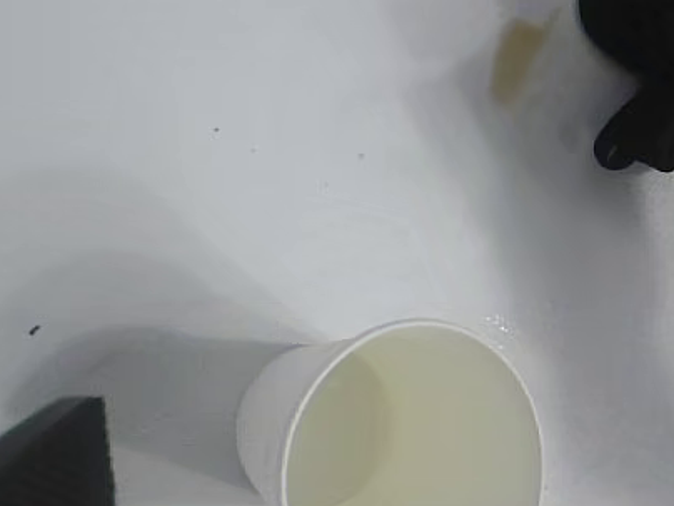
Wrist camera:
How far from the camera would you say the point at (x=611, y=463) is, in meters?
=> 0.302
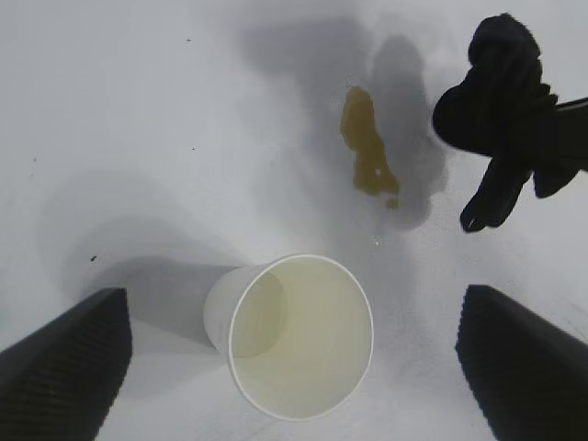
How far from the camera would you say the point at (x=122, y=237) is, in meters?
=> 0.237
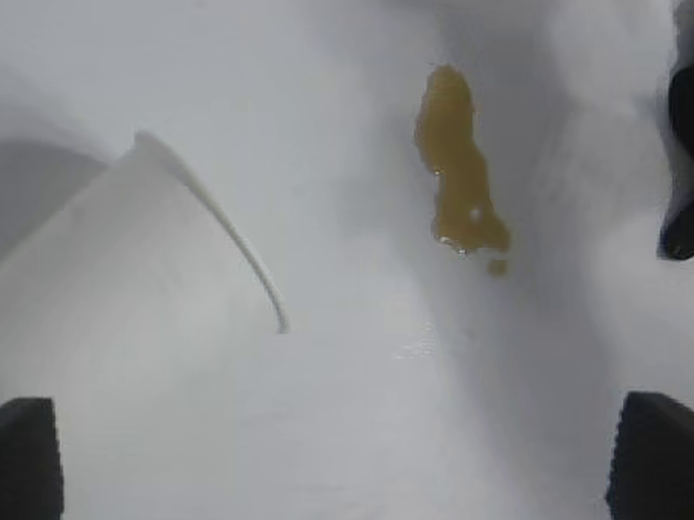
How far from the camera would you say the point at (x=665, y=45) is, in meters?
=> 0.355
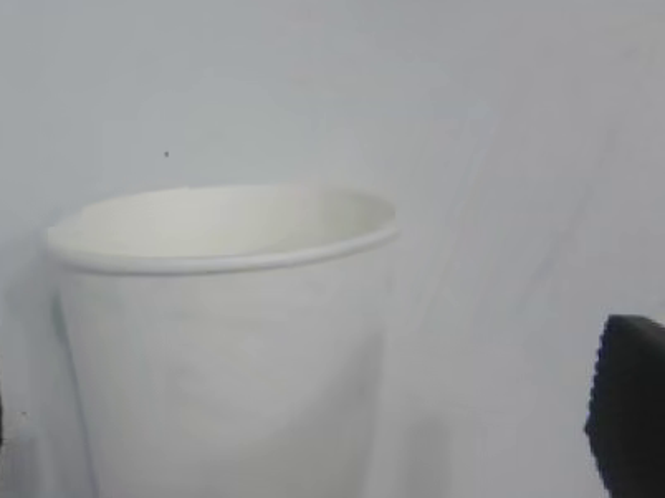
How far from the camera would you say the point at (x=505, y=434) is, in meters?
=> 0.185
